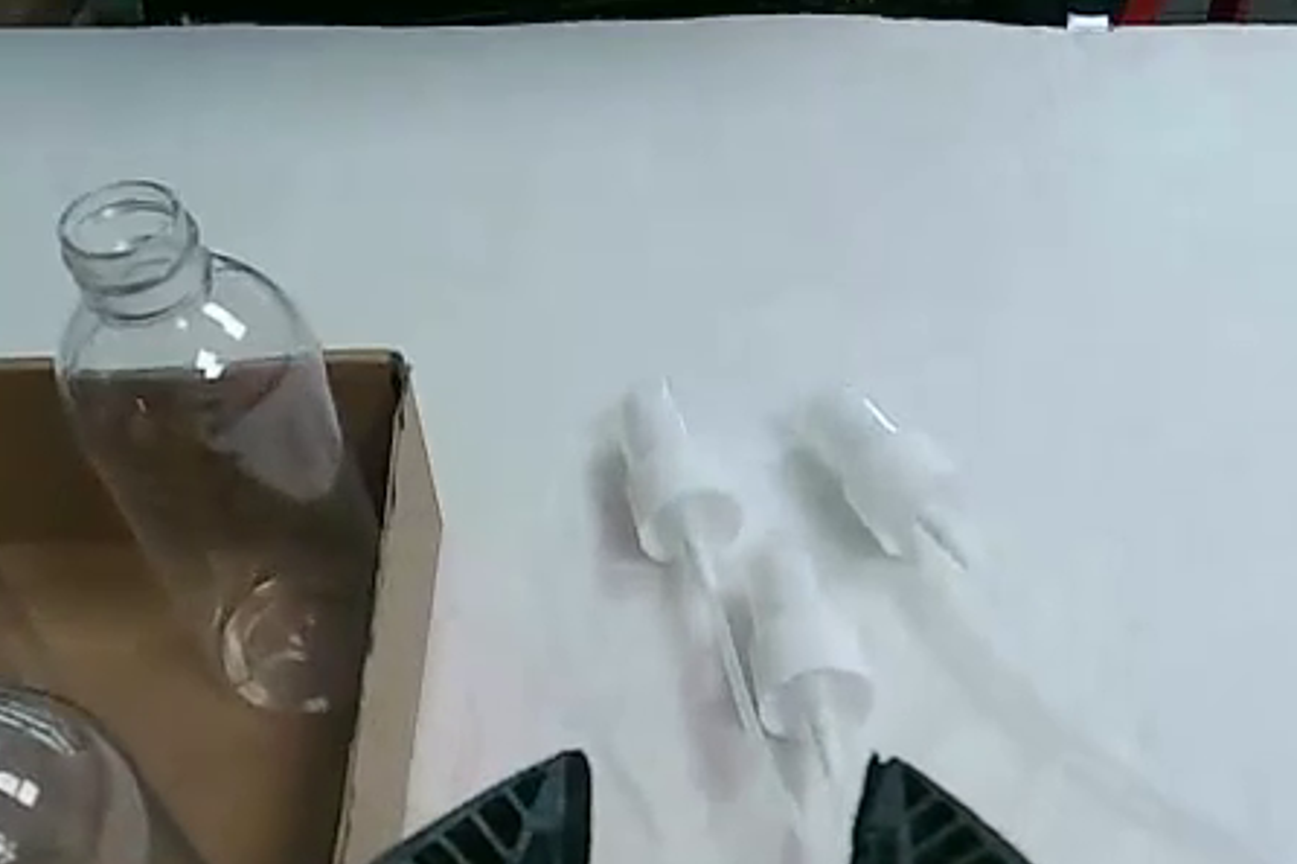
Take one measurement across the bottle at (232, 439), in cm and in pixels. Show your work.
Real size: about 4.4 cm
Edge pixels: (119, 507), (329, 382)
Size in pixels = sqrt((329 - 119)^2 + (507 - 382)^2) = 244 px
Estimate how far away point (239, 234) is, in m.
0.39
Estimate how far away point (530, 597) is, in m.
0.30
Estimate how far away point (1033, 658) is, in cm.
27.8
